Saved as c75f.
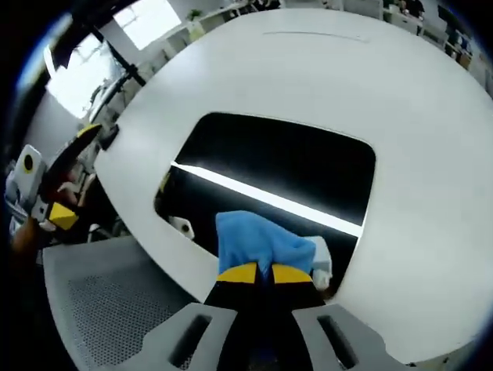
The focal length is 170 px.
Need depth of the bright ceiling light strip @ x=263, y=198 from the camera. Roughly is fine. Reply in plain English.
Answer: Looks like 147 mm.
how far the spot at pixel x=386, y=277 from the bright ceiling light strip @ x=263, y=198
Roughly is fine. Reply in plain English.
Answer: 137 mm
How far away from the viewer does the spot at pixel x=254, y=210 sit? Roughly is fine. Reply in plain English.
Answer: Estimated at 146 mm.
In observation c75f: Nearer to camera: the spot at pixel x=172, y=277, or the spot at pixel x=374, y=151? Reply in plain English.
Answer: The spot at pixel x=374, y=151 is nearer the lens.
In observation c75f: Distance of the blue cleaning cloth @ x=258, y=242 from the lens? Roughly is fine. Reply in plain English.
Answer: Looks like 110 mm.
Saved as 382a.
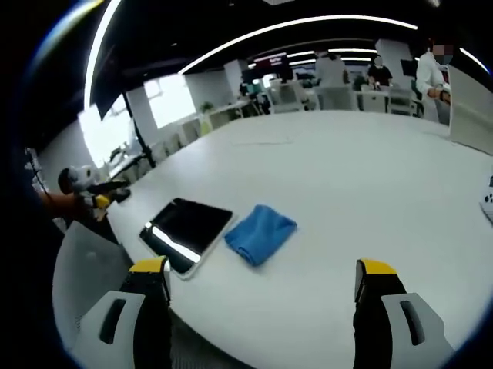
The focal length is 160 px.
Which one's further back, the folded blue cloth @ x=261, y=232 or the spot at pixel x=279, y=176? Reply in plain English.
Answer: The spot at pixel x=279, y=176 is the more distant one.
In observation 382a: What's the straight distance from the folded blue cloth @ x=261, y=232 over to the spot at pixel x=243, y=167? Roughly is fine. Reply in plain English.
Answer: I get 286 mm.
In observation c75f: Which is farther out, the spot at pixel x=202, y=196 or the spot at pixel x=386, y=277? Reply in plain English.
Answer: The spot at pixel x=202, y=196 is more distant.
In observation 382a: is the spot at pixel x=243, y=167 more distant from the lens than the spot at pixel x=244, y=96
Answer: No.
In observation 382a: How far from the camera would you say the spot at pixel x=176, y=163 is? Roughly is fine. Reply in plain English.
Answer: Somewhere near 734 mm.
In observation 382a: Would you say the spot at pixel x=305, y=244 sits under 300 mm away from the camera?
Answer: Yes.
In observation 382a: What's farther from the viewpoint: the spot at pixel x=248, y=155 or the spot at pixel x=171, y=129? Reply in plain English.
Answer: My answer is the spot at pixel x=171, y=129.
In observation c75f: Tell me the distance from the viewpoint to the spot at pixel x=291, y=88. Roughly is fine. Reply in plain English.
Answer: About 197 mm.
